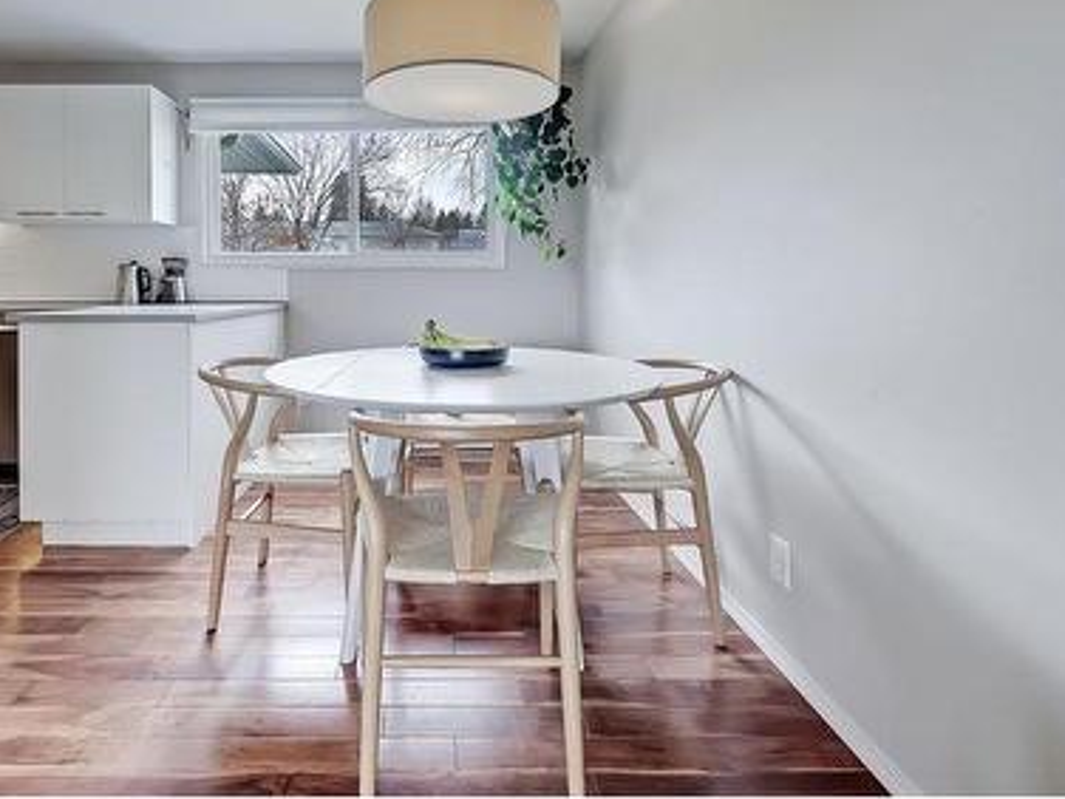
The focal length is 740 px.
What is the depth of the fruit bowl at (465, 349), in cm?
215.0
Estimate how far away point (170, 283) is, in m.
4.250
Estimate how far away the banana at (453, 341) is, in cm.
226.4
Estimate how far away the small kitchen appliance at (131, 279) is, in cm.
416.8
